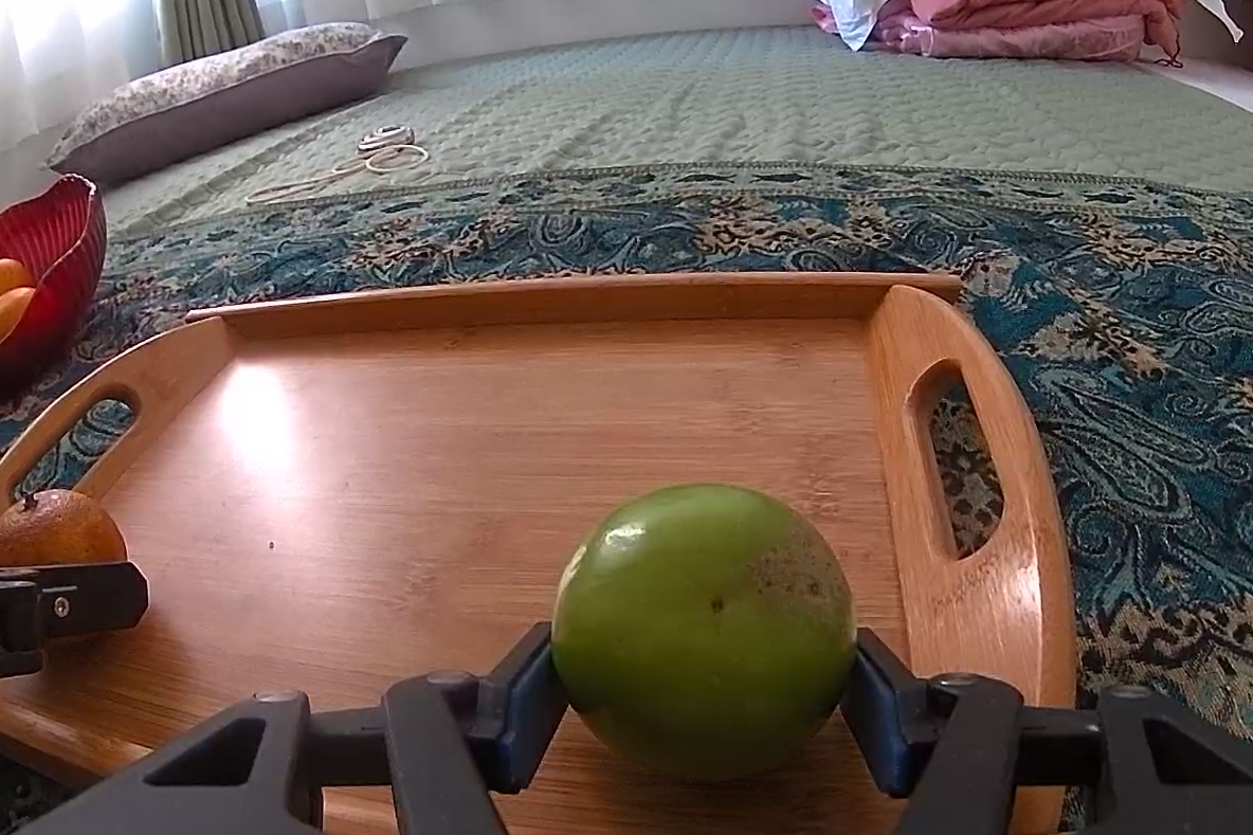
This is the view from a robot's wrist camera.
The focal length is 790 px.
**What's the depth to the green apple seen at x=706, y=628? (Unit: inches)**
4.4 in

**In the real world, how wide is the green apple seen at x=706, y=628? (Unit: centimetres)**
4.8 cm

